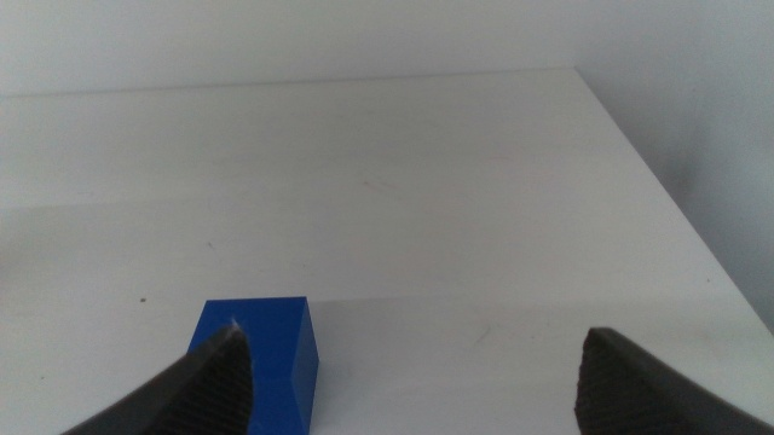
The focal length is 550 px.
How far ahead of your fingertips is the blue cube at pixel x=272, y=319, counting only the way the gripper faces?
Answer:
The forward offset of the blue cube at pixel x=272, y=319 from the gripper's fingertips along the gripper's pointing direction is 13.5 centimetres.
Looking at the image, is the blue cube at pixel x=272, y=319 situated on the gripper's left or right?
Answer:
To center on the blue cube at pixel x=272, y=319, the arm must translate left.
